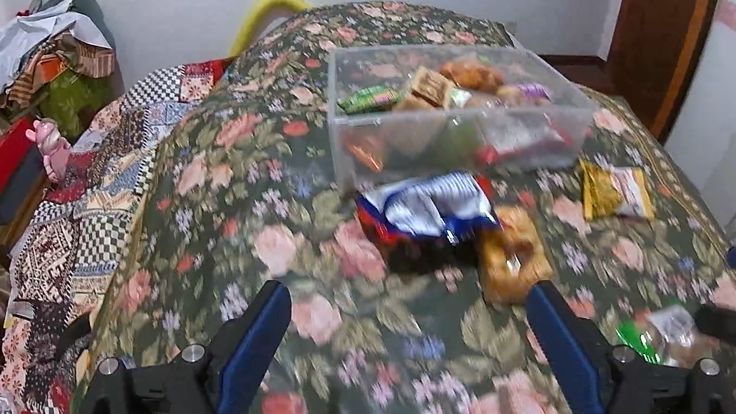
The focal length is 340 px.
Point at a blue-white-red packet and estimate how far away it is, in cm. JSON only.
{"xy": [429, 207], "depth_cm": 22.3}
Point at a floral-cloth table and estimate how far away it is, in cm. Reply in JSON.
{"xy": [322, 256], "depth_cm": 24.2}
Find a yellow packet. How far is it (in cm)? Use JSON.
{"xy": [616, 191], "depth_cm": 28.2}
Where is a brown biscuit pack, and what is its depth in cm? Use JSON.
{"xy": [510, 259], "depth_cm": 21.0}
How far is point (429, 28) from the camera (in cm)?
69.6
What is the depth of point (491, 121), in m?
0.266
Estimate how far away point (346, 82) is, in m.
0.369
